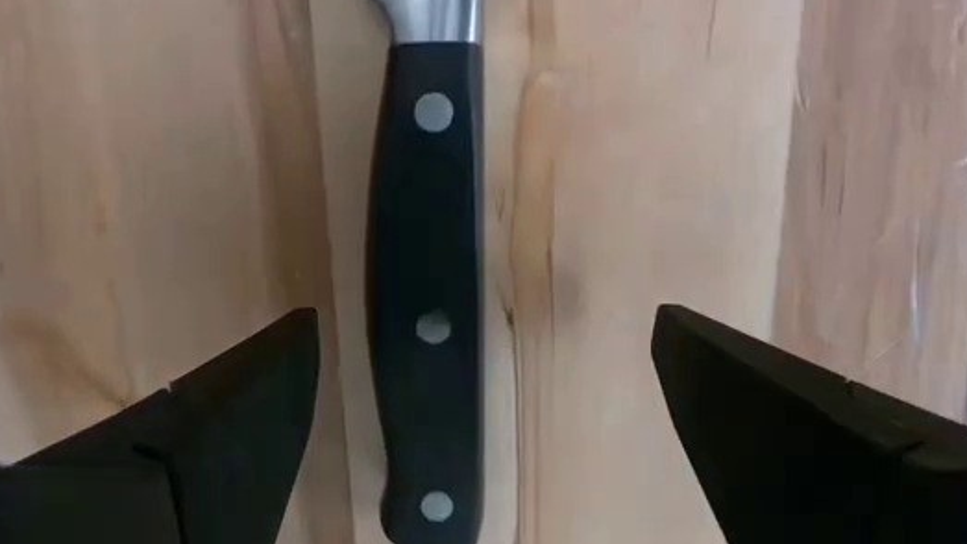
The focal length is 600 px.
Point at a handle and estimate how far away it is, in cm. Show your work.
Position in the image: (426, 163)
Opposite edges: (368, 300), (481, 300)
Span in the image = 481 - 368 = 113 px
True span: about 2.0 cm
Depth = focal length * true span / span in the image = 600 * 2.0 / 113 = 10.6 cm
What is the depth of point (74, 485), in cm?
4.4
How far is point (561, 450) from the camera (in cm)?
13.2
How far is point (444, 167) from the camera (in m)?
0.101
